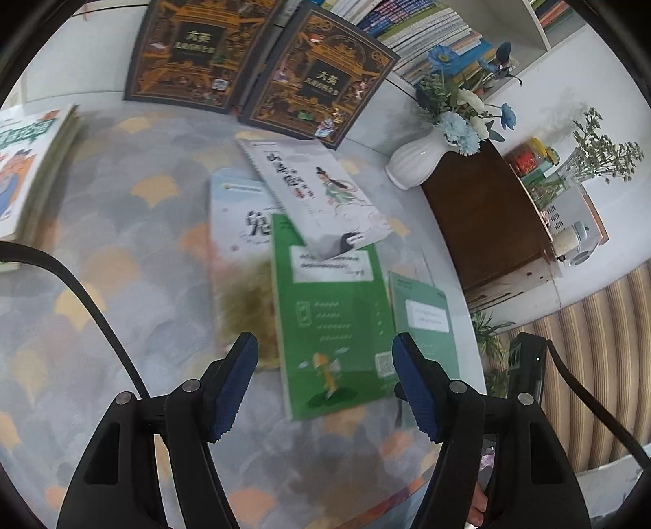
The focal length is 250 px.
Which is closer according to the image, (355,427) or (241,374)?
(241,374)

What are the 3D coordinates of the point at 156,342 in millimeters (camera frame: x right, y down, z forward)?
(-139, 60, 170)

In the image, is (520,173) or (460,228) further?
(520,173)

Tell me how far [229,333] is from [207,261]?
7.3 centimetres

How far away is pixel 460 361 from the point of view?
38.6 centimetres

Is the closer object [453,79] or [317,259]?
[317,259]

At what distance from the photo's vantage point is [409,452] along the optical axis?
0.250m

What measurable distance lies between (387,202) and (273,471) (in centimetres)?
45.6

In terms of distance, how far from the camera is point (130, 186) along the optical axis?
0.204 metres

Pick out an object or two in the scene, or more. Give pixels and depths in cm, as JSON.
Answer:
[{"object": "patterned tablecloth", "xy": [121, 260], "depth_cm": 17.5}, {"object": "white illustrated book", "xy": [321, 191], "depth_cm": 35.4}, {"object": "bright green book", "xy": [334, 318], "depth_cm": 26.9}, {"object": "brown cabinet", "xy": [483, 227], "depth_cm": 46.4}, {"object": "pale book", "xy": [240, 243], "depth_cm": 25.3}, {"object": "paler green book", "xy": [423, 318], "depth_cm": 35.7}]

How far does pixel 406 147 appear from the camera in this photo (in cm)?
46.6

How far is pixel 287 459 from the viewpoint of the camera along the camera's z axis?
18.3 cm

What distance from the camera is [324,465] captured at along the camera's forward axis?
0.196 m

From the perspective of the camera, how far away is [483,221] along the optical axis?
1.522ft

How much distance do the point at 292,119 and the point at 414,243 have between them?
31.3cm

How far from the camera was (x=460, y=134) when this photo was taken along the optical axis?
0.368 m

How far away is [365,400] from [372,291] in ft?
0.449

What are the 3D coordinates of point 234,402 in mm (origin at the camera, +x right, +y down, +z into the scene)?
(-33, 49, 81)
